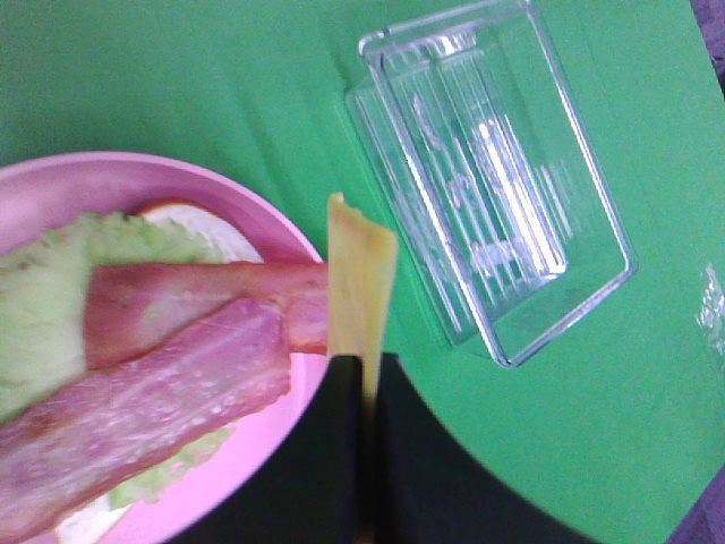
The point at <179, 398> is 3.7 centimeters above the tabletop.
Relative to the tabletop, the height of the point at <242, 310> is 3.8 centimeters.
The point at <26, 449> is 3.7 centimeters above the tabletop.
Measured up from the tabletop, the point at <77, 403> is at 3.7 centimeters.
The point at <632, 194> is 0.0 centimeters above the tabletop.
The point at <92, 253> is 3.3 centimeters above the tabletop.
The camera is 28.1 centimeters above the tabletop.
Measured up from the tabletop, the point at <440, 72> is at 0.0 centimeters.
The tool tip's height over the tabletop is 17.3 centimeters.
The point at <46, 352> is 3.5 centimeters above the tabletop.
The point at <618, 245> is 4.5 centimeters above the tabletop.
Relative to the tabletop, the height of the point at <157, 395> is 3.8 centimeters.
